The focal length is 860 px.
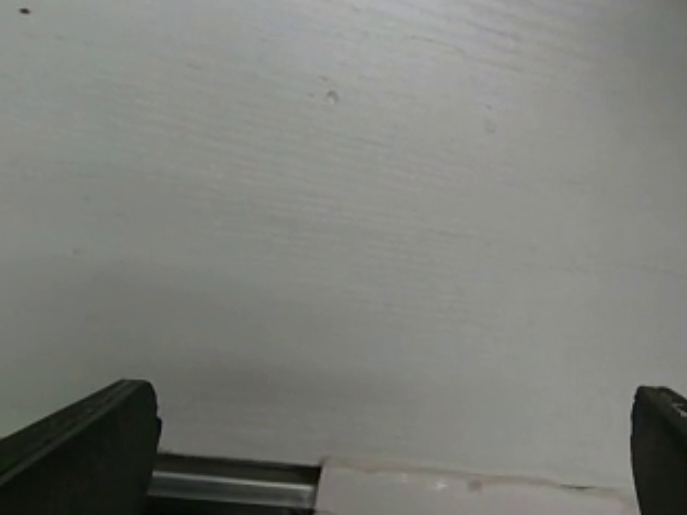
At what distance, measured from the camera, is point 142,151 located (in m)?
0.28

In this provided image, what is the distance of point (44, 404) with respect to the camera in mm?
298

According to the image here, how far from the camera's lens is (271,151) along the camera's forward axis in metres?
0.28

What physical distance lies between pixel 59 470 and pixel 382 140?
192mm

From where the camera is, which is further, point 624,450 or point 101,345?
point 624,450

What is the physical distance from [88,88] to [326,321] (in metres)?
0.11

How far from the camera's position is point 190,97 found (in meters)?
0.28

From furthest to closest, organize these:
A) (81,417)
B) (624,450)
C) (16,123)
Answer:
(624,450), (16,123), (81,417)

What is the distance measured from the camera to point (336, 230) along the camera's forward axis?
0.29m

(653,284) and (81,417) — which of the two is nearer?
(81,417)

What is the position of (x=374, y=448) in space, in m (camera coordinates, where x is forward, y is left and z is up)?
(0.319, -0.012, -0.072)

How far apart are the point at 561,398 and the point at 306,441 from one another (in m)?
0.10

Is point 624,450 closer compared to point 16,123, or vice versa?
point 16,123

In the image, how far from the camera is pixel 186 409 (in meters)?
0.30

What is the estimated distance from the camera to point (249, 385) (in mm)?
305

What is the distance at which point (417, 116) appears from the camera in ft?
0.94

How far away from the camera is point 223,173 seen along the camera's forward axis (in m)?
0.28

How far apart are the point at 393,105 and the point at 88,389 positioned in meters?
0.14

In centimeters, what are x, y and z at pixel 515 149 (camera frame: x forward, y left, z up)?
(29.3, -6.0, 3.7)

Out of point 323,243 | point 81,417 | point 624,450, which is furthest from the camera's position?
point 624,450

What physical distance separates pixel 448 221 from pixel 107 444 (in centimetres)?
18.6

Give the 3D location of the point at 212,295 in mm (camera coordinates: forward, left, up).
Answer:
(295, 44, -13)

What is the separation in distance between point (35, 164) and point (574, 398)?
0.21 meters
